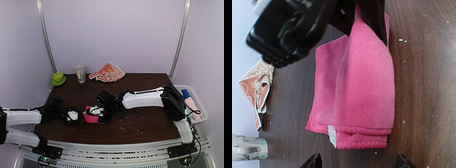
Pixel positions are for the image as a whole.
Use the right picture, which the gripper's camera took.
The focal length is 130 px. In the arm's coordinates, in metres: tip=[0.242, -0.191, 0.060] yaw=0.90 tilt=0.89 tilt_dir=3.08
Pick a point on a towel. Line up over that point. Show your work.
Towel: pixel (357, 87)
Going straight down, the gripper lands at: (383, 151)
Offset right in the image ≈ 0.008 m, after correcting for the viewing angle (in raw pixels, the point is left of the landing spot)
Offset up in the image ≈ 0.055 m
Image right, in the arm's axes = (cos(yaw), sin(yaw)) = (cos(0.90), sin(0.90)) = (0.622, 0.783)
Image up, in the arm's axes = (-sin(yaw), cos(yaw)) = (-0.783, 0.622)
Move = offset right · image right + offset up · image up = 0.008 · (0.622, 0.783) + 0.055 · (-0.783, 0.622) = (-0.038, 0.040) m
Target = tip + move = (0.242, -0.191) + (-0.038, 0.040) = (0.204, -0.151) m
Length of the move = √((-0.038)² + 0.040²) = 0.055 m
Lined up to begin with (within 0.02 m)? 0.055 ≥ 0.02, so no
